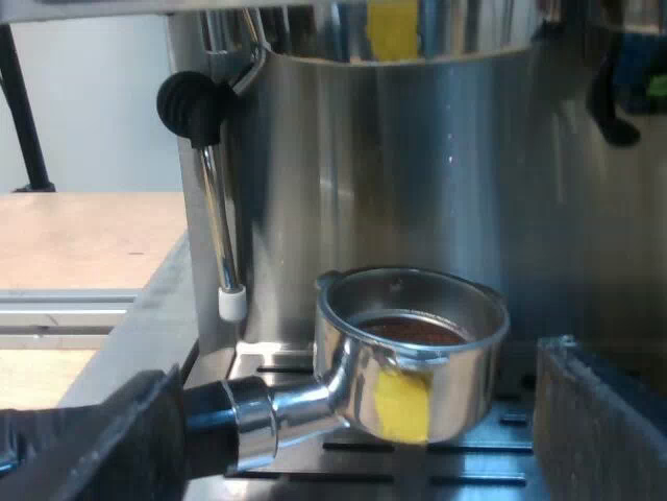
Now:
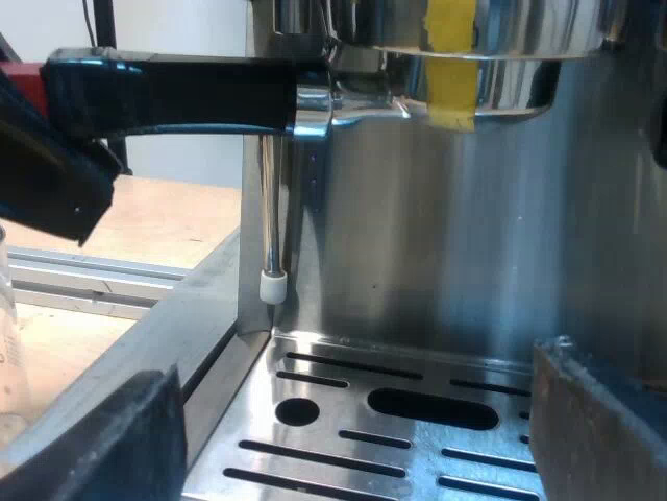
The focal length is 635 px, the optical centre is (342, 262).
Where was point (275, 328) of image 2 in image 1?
[240, 343]
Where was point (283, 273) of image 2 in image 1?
[242, 288]
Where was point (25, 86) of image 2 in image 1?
out of view
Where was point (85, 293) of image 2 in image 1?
[29, 329]
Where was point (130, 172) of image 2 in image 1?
[52, 187]
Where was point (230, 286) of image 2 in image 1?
[184, 303]
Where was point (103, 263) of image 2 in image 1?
[43, 294]
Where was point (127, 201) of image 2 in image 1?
[56, 222]
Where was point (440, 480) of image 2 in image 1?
[430, 479]
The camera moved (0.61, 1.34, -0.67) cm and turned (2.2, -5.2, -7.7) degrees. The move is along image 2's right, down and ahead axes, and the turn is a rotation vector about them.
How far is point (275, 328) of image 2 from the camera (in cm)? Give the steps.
Match in image 1: (240, 343)
Lens distortion: small
Without the rotation = (240, 343) rotated by (-2.2, 5.2, 7.7) degrees = (286, 356)
Shift in y = 356 − 328 = 28 px
Pixels from centre = 356 − 262 = 94 px
Depth = (focal length × move down − pixels from centre × move ahead) / shift = (635 × 1.34 − 94 × (-0.67)) / 28 = (850.9 − (-62.98)) / 28 = 913.88 / 28 = 32.6 cm
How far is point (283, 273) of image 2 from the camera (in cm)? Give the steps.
Match in image 1: (242, 288)
Lens distortion: small
Without the rotation = (242, 288) rotated by (-2.2, 5.2, 7.7) degrees = (296, 302)
Shift in y = 302 − 273 = 29 px
Pixels from centre = 302 − 262 = 40 px
Depth = (focal length × move down − pixels from centre × move ahead) / shift = (635 × 1.34 − 40 × (-0.67)) / 29 = (850.9 − (-26.8)) / 29 = 877.7 / 29 = 30.3 cm
